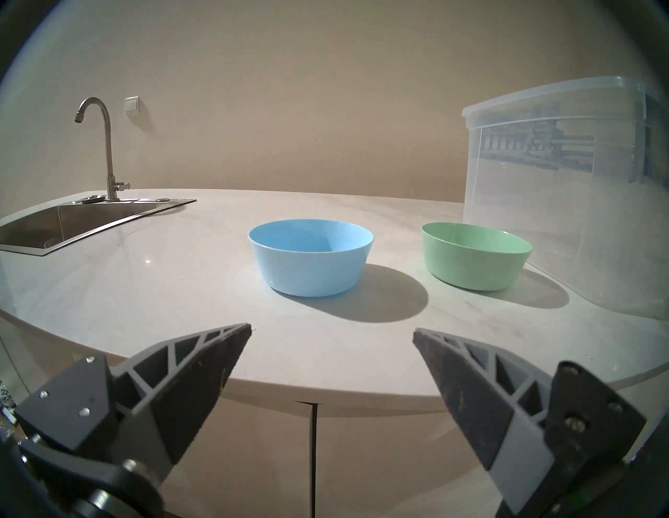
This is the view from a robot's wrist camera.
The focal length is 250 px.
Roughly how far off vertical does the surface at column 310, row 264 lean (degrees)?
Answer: 14°
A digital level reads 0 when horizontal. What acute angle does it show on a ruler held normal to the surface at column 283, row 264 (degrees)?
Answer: 15°
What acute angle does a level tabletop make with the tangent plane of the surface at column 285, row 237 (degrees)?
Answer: 71°
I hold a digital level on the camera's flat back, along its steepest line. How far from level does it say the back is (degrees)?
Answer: 69°
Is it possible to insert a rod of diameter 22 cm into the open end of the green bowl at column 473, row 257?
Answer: no
